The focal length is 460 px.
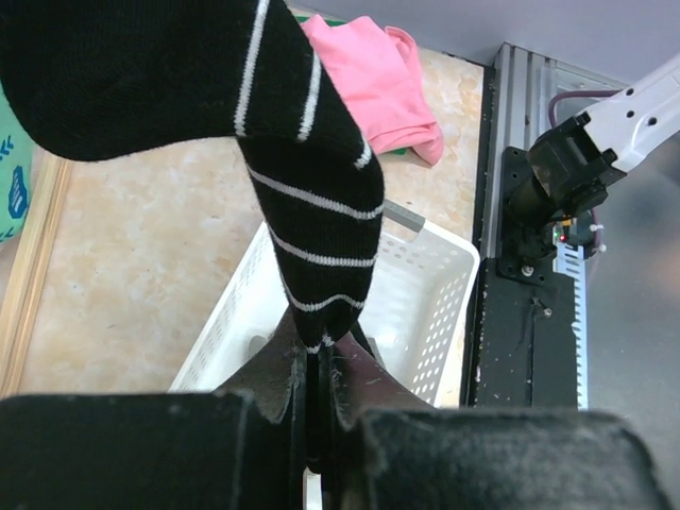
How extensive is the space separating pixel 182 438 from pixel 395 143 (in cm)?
56.9

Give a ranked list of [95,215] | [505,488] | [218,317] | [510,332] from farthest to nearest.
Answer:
[510,332] > [95,215] > [218,317] > [505,488]

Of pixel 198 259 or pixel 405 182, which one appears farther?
pixel 405 182

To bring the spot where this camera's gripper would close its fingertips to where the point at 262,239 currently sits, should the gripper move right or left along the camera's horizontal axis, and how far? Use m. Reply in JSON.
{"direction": "left", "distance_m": 0.066}

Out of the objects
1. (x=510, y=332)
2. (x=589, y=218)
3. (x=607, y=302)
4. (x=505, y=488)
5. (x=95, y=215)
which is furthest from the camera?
(x=589, y=218)

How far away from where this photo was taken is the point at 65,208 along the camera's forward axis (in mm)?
472

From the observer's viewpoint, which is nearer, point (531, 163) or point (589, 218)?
point (531, 163)

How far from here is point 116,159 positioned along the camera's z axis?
20.02 inches

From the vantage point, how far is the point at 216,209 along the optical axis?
51.2 cm

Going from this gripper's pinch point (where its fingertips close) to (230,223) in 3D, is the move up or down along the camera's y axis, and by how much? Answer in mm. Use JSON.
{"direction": "up", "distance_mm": 54}

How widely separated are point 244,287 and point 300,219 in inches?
15.40

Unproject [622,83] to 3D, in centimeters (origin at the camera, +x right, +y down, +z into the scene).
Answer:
(45.3, -27.7, 76.0)

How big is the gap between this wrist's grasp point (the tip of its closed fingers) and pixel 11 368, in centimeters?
37.5

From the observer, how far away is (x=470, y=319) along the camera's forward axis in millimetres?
535

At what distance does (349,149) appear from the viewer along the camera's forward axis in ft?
0.236

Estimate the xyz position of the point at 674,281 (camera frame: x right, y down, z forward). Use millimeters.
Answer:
(430, 34, 612)

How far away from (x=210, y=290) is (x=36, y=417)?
45.6 centimetres

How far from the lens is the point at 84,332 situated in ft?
1.398

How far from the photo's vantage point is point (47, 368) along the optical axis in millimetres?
406

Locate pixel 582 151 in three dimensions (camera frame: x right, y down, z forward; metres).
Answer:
(0.240, -0.103, 0.468)

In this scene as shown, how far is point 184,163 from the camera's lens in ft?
1.729

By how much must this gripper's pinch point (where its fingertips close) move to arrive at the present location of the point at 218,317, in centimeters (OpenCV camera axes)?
(-9.5, 3.3, 23.4)

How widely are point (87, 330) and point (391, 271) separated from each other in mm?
321

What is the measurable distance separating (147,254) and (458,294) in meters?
0.320

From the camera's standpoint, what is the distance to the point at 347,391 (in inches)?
3.09

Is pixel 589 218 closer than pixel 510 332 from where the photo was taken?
No

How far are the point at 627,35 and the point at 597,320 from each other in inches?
17.24
